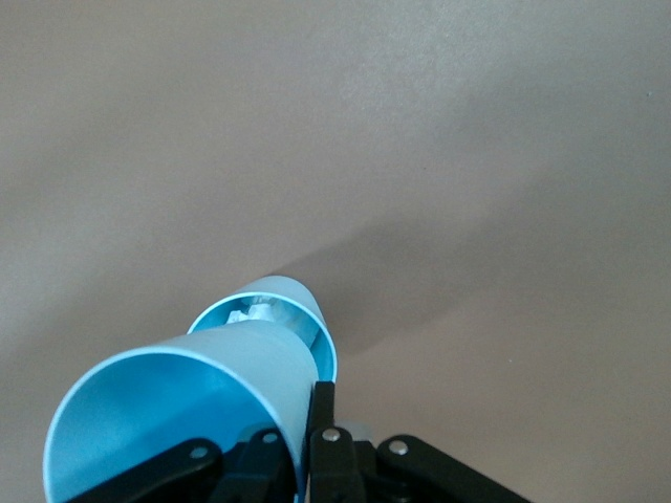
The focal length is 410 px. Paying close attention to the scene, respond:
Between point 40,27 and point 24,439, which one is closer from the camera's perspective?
point 40,27

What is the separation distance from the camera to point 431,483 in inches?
3.72

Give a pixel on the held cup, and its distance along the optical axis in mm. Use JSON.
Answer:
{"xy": [177, 418], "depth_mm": 170}

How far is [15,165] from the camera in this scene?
25.4 centimetres

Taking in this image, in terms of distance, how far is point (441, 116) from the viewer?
257mm

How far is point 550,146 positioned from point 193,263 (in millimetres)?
246

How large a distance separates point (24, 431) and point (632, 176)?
0.451 metres

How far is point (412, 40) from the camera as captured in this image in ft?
0.817

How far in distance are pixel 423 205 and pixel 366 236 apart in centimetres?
4.2

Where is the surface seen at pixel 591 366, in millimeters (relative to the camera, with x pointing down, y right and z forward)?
(80, 180, 285)

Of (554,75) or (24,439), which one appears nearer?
(554,75)

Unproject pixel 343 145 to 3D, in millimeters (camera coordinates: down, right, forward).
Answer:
(-69, 3, 258)

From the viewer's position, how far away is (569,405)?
28.9 cm

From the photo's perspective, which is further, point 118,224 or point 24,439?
point 24,439

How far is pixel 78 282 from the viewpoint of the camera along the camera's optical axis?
26.7 centimetres

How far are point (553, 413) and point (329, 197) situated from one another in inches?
8.75

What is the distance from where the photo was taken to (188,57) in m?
0.247

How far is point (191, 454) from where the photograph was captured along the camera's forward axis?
0.106 m

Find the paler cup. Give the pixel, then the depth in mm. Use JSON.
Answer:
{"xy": [320, 331], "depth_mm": 267}
